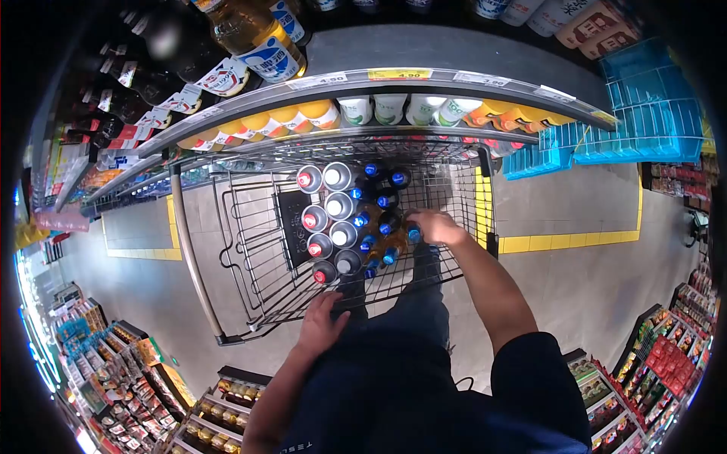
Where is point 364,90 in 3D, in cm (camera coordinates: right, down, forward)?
(-1.1, -24.4, 33.1)

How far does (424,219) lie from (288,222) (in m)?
0.383

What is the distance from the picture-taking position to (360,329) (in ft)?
1.745

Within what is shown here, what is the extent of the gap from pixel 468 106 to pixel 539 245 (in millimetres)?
1240

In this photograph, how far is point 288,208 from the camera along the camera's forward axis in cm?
64.6

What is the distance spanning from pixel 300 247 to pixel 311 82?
493 mm

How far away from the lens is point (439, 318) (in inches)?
20.87

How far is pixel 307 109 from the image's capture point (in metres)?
0.491

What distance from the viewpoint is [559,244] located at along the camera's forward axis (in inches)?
49.07

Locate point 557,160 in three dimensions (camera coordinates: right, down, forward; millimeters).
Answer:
(626, -262, 567)

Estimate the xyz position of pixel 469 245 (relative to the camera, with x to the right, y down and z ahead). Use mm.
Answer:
(192, 15, 430)

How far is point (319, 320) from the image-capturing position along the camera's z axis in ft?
1.440

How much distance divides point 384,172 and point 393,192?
11.3 centimetres

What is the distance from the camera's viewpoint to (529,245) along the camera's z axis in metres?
1.259

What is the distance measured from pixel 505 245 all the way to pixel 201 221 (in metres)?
2.027

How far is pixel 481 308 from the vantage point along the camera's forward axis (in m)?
0.369

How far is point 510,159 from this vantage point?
0.895 meters
